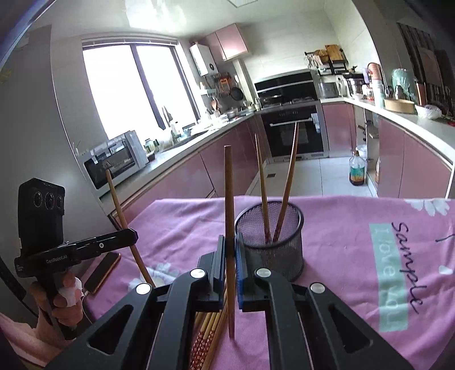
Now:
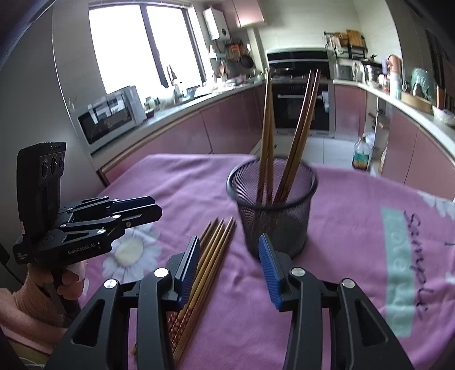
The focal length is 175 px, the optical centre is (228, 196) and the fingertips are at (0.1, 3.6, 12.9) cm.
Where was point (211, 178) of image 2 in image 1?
[218, 220]
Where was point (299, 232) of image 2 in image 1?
[295, 259]
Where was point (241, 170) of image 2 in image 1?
[243, 217]
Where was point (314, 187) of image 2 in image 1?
[301, 222]
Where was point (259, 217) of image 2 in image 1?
[261, 254]
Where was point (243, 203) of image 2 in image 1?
[245, 245]
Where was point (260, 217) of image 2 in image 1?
[261, 254]
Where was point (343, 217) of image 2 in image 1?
[334, 239]
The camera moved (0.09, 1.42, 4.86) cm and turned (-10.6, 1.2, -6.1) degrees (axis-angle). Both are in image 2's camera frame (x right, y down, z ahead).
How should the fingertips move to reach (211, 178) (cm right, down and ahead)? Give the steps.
In image 1: (218, 220)
Lens distortion: small
With the camera's turn undone = (218, 220) rotated by (10.6, -1.2, 6.1) degrees = (214, 186)
Shift in y = 186 − 178 = 8 px, too small to triangulate
Estimated depth ≈ 35.4 cm
Right of the camera ≈ -3.3 cm
Down from the camera ≈ -3.7 cm
From the fingertips = (right, down, depth) − fingertips = (-3.3, -3.7, 35.4) − (0.1, 3.6, 12.9) = (-3.4, -7.3, 22.5) cm
Between the fingers? no
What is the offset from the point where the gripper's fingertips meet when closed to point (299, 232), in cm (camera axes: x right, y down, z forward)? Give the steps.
In image 1: (295, 259)
Lens distortion: too large to triangulate
Estimated depth ≈ 16.3 cm
Right of the camera ≈ 7.2 cm
Down from the camera ≈ 3.6 cm
From the fingertips = (right, down, depth) − fingertips = (7.2, 3.6, 16.3) − (0.1, 3.6, 12.9) = (7.1, 0.0, 3.4) cm
Between the fingers? no
